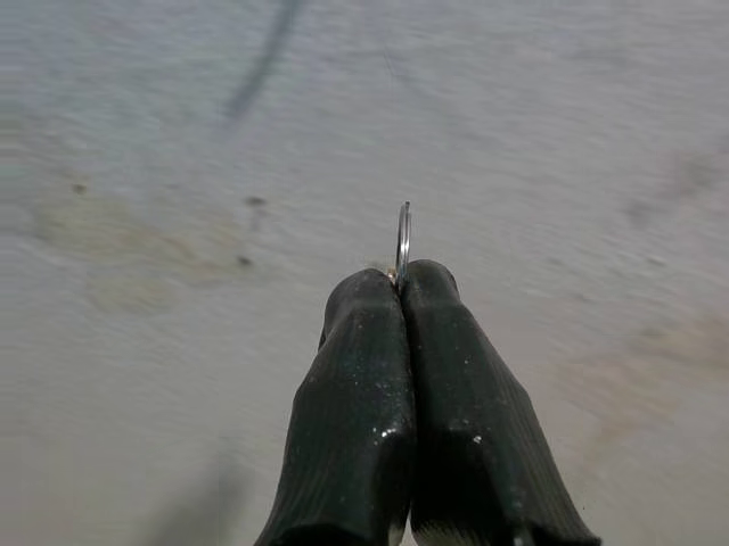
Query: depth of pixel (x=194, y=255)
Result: 181 millimetres
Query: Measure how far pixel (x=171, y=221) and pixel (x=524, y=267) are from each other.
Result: 135 millimetres
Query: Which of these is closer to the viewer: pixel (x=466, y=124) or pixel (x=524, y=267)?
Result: Pixel (x=466, y=124)
